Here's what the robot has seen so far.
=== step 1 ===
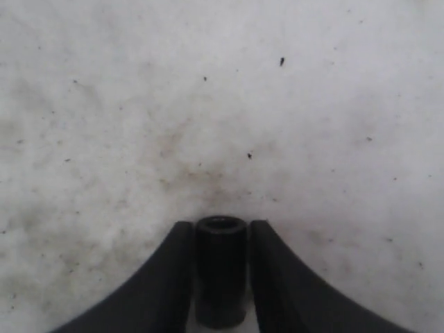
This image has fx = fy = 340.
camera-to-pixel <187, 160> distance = 0.123 m
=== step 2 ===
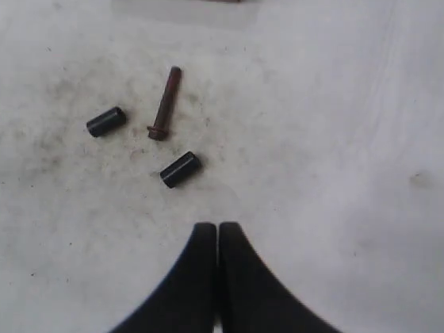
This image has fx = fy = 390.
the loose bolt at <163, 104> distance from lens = 0.356 m
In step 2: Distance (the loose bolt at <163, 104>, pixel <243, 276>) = 0.288 m
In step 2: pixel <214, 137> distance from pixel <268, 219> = 0.086 m
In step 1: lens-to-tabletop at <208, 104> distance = 0.121 m
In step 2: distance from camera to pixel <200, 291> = 0.081 m
